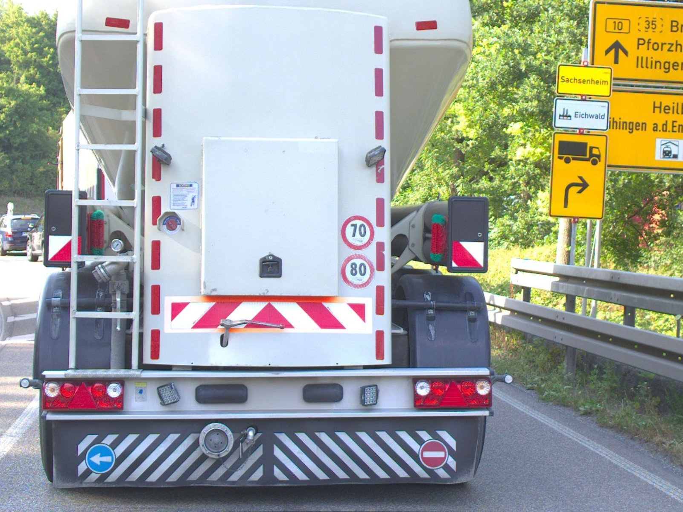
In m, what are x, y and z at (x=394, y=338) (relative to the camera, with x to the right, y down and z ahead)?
(0.29, 0.44, 7.92)

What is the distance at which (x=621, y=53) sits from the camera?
17350 mm

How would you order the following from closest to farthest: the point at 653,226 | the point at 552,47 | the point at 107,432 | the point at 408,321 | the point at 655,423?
the point at 107,432
the point at 408,321
the point at 655,423
the point at 552,47
the point at 653,226

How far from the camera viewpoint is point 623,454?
400 inches

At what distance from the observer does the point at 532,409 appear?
12.5 metres

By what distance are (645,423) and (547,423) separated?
2.97 feet

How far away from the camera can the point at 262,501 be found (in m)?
8.08

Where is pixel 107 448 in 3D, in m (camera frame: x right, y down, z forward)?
(-1.24, 1.01, 7.73)

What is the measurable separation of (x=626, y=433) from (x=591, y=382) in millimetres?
2467

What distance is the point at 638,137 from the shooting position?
57.6 ft

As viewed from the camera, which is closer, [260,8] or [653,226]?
[260,8]

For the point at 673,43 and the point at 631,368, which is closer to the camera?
the point at 631,368

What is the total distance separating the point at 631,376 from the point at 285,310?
19.2ft

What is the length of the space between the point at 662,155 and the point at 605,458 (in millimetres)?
8451

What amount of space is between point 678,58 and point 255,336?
1119 cm

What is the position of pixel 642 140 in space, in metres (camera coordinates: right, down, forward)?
(3.53, -1.34, 17.17)

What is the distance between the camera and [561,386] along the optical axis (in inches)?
524

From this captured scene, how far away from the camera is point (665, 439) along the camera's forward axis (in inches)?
407

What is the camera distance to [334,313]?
7.81m

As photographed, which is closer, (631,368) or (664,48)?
(631,368)

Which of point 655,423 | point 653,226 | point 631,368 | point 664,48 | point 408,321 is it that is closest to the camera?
point 408,321

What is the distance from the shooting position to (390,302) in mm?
7907

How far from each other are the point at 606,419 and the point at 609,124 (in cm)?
461
